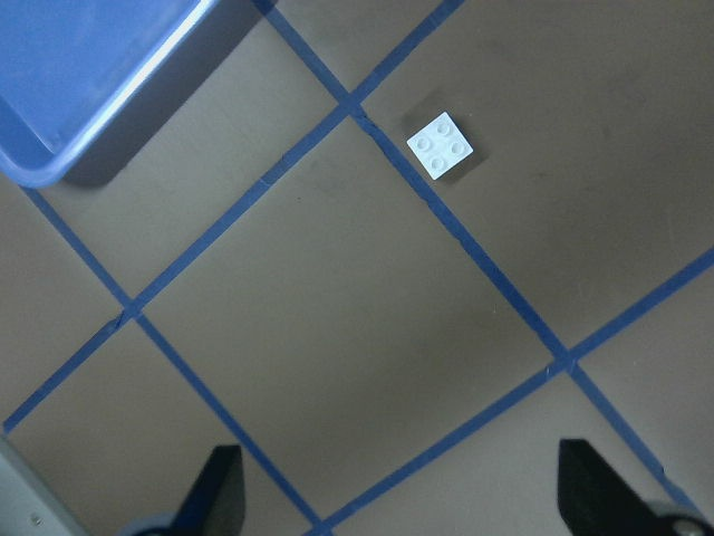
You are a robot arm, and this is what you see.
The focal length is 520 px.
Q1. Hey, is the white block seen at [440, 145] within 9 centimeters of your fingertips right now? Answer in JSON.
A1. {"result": false}

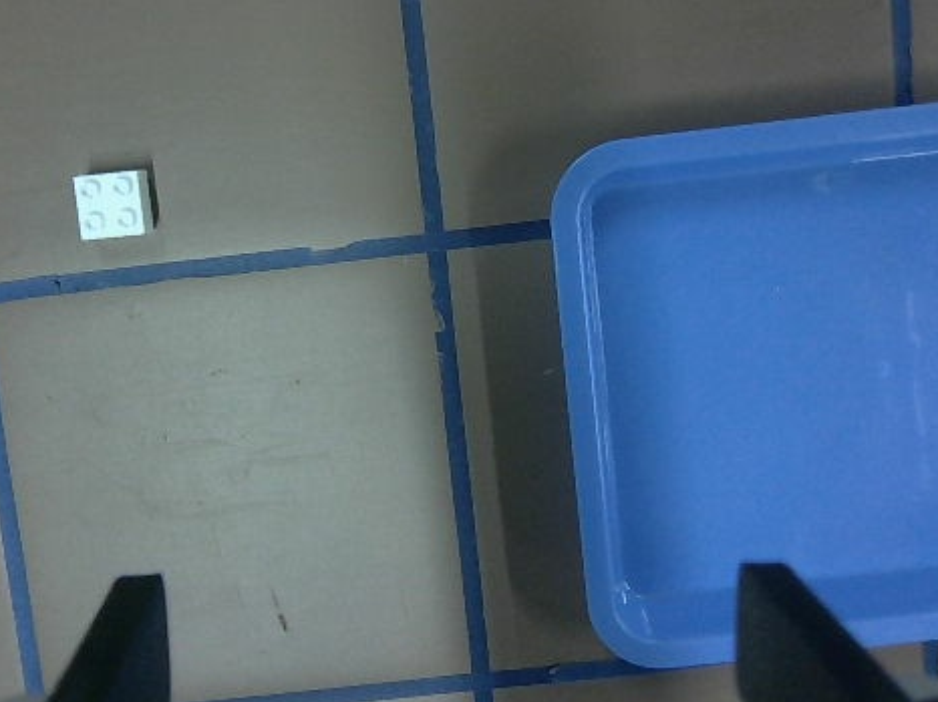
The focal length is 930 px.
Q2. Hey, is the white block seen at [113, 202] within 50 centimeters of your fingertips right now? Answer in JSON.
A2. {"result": true}

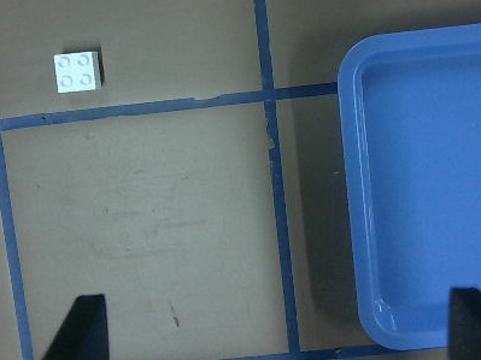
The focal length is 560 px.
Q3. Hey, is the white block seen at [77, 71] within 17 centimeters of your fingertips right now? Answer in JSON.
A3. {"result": false}

